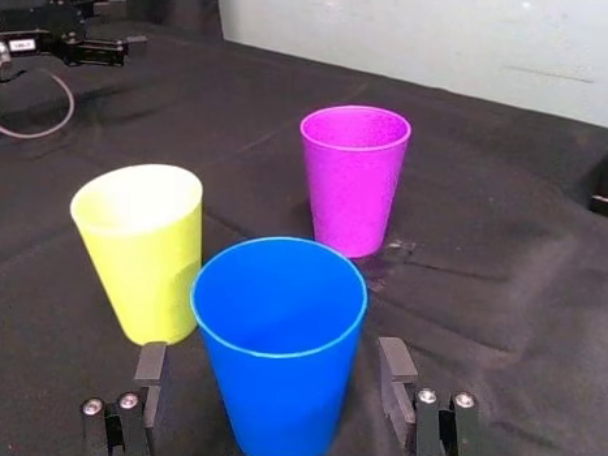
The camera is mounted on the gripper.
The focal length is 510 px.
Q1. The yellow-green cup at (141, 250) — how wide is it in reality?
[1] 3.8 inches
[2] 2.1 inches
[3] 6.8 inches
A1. 2

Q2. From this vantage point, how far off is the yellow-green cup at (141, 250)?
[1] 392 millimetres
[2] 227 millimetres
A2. 2

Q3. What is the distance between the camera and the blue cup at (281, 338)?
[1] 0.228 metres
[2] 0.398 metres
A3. 1

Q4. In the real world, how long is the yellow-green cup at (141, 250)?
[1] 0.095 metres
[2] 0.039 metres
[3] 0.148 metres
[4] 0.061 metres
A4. 1

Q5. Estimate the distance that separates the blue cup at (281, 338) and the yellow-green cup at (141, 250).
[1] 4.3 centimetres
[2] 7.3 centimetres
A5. 2

